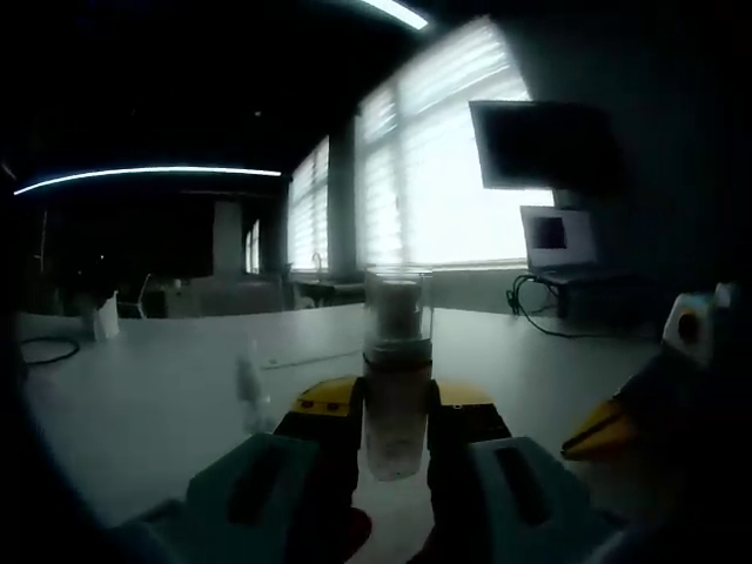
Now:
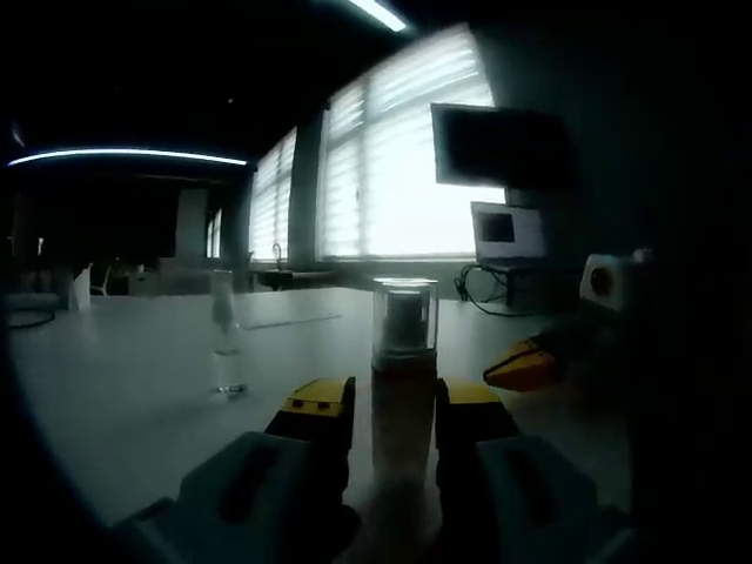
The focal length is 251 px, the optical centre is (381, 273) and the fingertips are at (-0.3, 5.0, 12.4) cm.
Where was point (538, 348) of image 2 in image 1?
[621, 411]
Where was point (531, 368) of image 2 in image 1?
[617, 441]
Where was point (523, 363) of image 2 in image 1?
[610, 434]
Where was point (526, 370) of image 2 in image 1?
[612, 443]
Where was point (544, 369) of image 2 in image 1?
[629, 441]
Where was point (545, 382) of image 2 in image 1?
[624, 449]
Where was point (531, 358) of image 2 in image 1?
[617, 428]
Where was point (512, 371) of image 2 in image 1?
[599, 445]
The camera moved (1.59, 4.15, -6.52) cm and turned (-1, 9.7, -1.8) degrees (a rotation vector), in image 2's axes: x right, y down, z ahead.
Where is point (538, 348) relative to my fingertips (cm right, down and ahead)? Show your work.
Match in image 1: (621, 411)
Lens distortion: too large to triangulate
Depth ~ 18.3 cm
Right of the camera ~ 13.9 cm
Down from the camera ~ 6.7 cm
From the fingertips = (right, down, depth) - fingertips = (13.9, 6.7, 18.3) - (-0.3, 5.0, 12.4) = (14.2, 1.7, 5.9) cm
Between the fingers? no
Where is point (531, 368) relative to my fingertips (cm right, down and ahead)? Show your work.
Match in image 1: (617, 441)
Lens distortion: too large to triangulate
Depth ~ 16.2 cm
Right of the camera ~ 11.9 cm
Down from the camera ~ 7.5 cm
From the fingertips = (right, down, depth) - fingertips = (11.9, 7.5, 16.2) - (-0.3, 5.0, 12.4) = (12.2, 2.5, 3.8) cm
Between the fingers? no
